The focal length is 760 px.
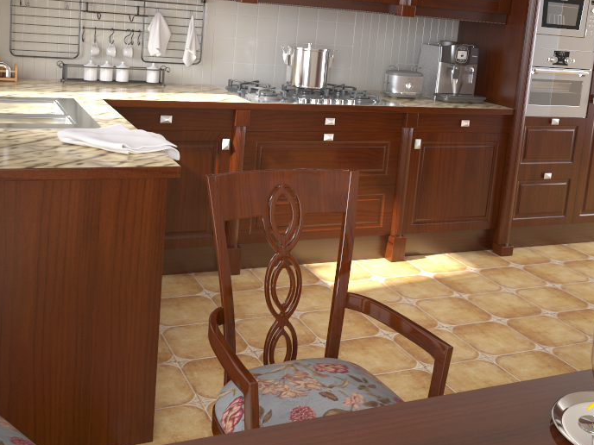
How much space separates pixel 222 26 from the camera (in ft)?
12.7

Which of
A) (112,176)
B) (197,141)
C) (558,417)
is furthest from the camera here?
(197,141)

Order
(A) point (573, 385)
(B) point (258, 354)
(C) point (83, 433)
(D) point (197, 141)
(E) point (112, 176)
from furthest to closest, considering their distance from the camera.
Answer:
1. (D) point (197, 141)
2. (B) point (258, 354)
3. (C) point (83, 433)
4. (E) point (112, 176)
5. (A) point (573, 385)

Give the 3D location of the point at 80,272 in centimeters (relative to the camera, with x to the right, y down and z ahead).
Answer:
(-57, 13, 206)

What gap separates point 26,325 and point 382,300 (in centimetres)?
178

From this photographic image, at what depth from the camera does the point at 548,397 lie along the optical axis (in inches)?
44.1

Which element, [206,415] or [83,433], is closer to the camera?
[83,433]

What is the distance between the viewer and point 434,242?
163 inches

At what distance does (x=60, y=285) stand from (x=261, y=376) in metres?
0.81

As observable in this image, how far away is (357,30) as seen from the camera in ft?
13.7

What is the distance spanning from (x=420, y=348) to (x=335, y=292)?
4.88 feet

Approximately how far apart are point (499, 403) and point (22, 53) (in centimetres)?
308

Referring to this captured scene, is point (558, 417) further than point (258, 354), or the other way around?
point (258, 354)

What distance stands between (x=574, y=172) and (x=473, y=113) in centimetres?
88

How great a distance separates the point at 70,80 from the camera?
11.6 feet

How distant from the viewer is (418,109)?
3.76m

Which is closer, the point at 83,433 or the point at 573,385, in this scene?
the point at 573,385

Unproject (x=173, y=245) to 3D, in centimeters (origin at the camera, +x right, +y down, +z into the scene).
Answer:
(-55, 10, 350)

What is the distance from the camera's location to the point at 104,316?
2.13 m

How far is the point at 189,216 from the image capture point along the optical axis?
3489 millimetres

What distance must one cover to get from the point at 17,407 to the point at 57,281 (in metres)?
0.35

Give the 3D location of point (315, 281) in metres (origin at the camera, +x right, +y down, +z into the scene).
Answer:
(0.09, 0.27, 3.62)

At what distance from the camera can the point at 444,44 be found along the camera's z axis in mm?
4142
